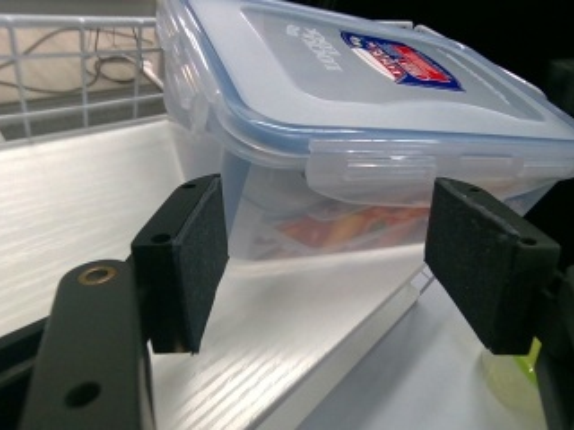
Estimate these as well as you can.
distance camera the point at (492,307)
=> 8.2 cm
What's the depth of the point at (415,296) in this frame?
=> 43.8 cm
Tell me the distance from the viewpoint to the point at (280,124).
=> 12.2 cm
So how far away from us is the point at (393,339) in this picture?
=> 40.3 cm
